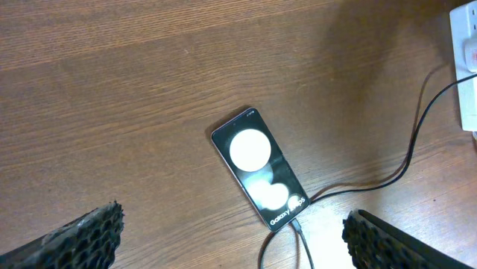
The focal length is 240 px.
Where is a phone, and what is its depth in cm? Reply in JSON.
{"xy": [246, 144], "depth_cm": 31.7}
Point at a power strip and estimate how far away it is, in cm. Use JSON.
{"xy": [464, 13], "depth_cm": 37.6}
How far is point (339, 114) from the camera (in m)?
0.36
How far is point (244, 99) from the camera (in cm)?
32.0
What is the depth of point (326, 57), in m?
0.34
